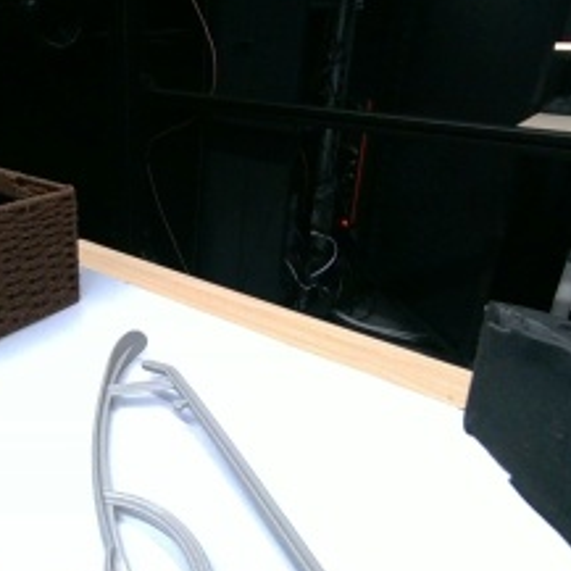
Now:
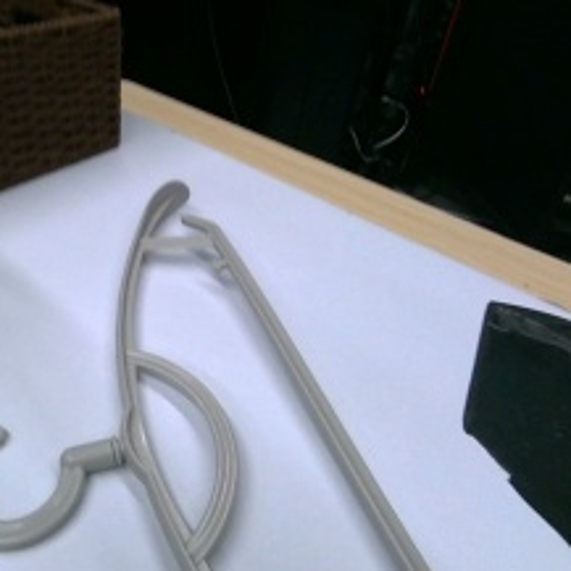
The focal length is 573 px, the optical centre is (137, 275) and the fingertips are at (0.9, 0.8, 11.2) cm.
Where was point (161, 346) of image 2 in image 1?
[132, 486]
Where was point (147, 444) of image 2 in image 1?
out of view
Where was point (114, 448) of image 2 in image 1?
out of view
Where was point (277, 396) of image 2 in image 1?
[245, 523]
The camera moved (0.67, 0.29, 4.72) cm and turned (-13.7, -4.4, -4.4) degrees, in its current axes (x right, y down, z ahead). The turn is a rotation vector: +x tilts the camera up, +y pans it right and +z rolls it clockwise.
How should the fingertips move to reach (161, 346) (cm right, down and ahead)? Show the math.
Match in image 1: (132, 486)
Lens distortion: small
Corrected for the turn = (132, 486) rotated by (13.7, 4.4, 4.4) degrees = (165, 341)
Shift in y = 341 - 346 = -5 px, too small to triangulate
Depth by eye ≈ 33.6 cm
Right of the camera = (x - centre x) × depth / focal length = (161 - 137) × 33.6 / 573 = 1.4 cm
Down from the camera = (y - centre y) × depth / focal length = (346 - 275) × 33.6 / 573 = 4.2 cm
Offset = (right, down, depth) - fingertips = (1.4, 4.2, 33.6) - (0.9, 0.8, 11.2) = (0.5, 3.4, 22.4) cm
Would closing now pinch that exact spot? no
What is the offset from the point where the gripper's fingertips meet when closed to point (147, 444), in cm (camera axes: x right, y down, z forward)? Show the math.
Match in image 1: out of view, so can't triangulate
Depth by eye ≈ 27.8 cm
Right of the camera = (x - centre x) × depth / focal length = (147 - 137) × 27.8 / 573 = 0.5 cm
Down from the camera = (y - centre y) × depth / focal length = (444 - 275) × 27.8 / 573 = 8.2 cm
Offset = (right, down, depth) - fingertips = (0.5, 8.2, 27.8) - (0.9, 0.8, 11.2) = (-0.4, 7.4, 16.6) cm
Would closing now pinch that exact spot? no
